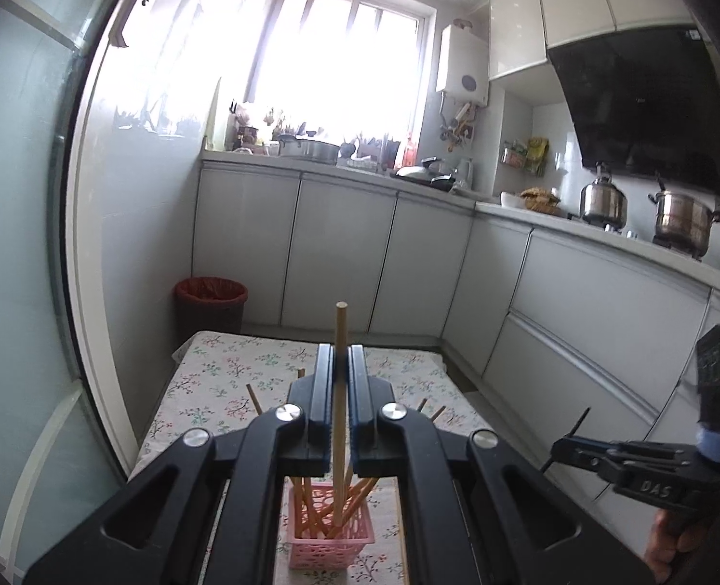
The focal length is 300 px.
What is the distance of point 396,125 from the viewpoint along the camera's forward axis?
1650 millimetres

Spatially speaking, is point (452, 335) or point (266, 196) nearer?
point (266, 196)

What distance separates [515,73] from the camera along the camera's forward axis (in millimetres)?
1090

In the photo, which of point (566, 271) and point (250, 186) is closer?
point (566, 271)

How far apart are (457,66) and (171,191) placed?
68.01 inches

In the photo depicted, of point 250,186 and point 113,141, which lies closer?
point 113,141

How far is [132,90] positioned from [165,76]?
0.511 feet

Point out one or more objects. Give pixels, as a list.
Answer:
- pink lattice basket [330,545]
- wooden chopstick [340,386]

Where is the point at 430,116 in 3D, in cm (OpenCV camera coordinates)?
(46.0, -109.0, 158.1)

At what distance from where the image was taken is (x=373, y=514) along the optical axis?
1.014ft

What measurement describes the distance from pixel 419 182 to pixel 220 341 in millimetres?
1088

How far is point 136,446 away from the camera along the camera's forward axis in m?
0.34

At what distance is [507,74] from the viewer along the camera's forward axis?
1.14 metres

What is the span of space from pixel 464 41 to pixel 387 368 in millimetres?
1966

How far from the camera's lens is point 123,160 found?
0.38 metres

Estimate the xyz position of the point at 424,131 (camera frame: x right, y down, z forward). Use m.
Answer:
(0.419, -0.996, 1.623)

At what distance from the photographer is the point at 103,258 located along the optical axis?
0.39 metres

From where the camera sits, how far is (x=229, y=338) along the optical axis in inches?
24.51
